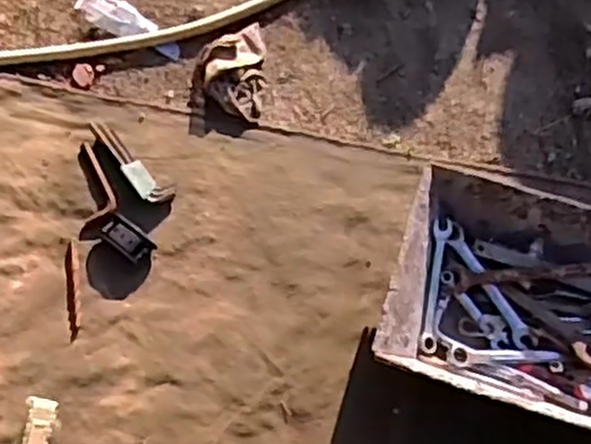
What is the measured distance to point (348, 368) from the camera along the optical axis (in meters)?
1.10

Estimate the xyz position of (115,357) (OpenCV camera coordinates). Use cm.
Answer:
(-25.6, 19.2, 106.9)

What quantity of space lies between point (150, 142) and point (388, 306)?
0.45 metres

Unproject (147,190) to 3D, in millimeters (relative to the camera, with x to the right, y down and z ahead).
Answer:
(-218, -47, 1129)

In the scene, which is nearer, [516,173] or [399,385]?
[399,385]

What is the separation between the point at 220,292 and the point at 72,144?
32.4 centimetres

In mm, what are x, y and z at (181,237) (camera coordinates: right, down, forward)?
(-171, 23, 1144)

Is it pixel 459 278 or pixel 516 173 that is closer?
pixel 459 278

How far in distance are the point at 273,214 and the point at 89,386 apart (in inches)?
14.53

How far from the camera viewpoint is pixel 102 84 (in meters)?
1.23

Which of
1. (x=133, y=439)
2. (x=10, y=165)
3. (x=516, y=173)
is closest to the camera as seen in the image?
(x=133, y=439)

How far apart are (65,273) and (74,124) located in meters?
0.24

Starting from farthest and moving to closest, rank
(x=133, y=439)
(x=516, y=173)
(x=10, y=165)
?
(x=516, y=173) > (x=10, y=165) > (x=133, y=439)

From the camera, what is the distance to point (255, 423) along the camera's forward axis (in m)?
1.05

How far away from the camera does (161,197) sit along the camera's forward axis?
1.13m

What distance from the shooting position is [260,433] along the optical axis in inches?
41.19

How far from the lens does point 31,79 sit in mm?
1201

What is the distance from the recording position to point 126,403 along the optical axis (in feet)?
3.41

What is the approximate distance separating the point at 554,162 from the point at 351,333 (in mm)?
443

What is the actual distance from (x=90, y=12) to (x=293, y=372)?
2.203ft

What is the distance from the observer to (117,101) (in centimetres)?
121.8

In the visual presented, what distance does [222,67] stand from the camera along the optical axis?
1.22 meters

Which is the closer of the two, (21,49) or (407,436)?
(407,436)
